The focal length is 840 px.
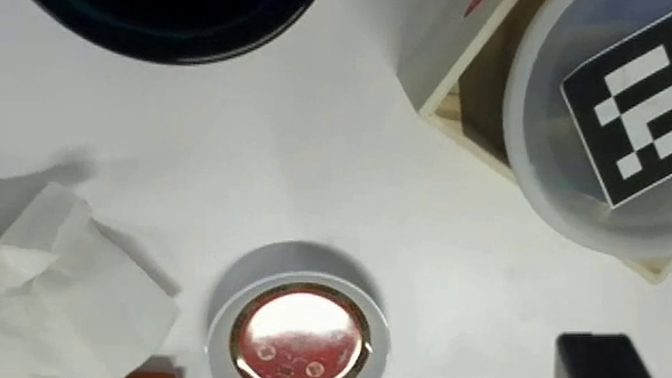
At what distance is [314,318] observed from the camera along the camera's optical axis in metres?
0.403

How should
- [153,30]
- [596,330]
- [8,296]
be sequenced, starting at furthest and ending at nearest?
[596,330] → [8,296] → [153,30]

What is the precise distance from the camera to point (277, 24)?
10.61 inches

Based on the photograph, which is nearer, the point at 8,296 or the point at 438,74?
the point at 438,74

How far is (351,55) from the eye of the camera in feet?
1.203

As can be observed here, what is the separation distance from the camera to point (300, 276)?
39.2cm

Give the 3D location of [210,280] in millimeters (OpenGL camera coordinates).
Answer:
(-58, -43, -400)

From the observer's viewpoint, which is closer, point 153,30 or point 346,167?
point 153,30

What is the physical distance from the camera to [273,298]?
39.6 cm

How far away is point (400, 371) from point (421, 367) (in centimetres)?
1.1

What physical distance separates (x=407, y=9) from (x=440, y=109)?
0.222 ft

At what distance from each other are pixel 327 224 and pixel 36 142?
0.127 meters

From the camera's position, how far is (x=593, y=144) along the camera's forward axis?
0.309m

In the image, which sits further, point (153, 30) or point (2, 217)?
point (2, 217)

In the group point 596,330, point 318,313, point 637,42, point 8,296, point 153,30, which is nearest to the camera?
point 153,30

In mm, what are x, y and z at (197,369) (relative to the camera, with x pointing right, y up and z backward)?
(-67, -89, -416)

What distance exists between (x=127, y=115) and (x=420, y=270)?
0.149m

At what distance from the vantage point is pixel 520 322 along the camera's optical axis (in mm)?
421

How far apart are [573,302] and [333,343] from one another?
0.126 meters

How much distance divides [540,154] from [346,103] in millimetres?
102

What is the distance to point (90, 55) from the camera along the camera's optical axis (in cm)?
36.1

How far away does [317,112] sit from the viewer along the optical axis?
37.5cm

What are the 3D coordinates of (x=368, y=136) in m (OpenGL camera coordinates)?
(0.015, 0.023, -0.380)
